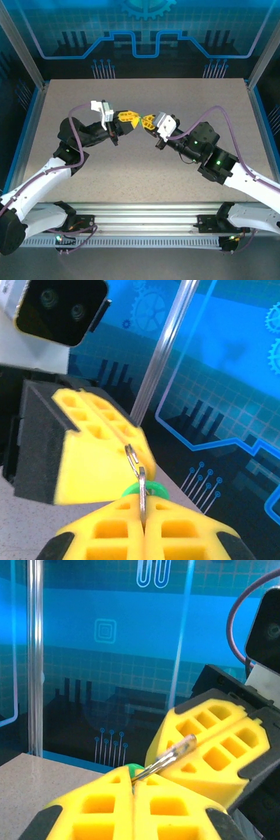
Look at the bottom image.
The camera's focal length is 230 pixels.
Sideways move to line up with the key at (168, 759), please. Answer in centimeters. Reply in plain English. To line the gripper up with the key at (168, 759), it needs to move 1.5 cm to the right.
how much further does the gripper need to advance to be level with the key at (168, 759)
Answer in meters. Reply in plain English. The key at (168, 759) lies ahead of the gripper tips, along the gripper axis, by 0.007 m.
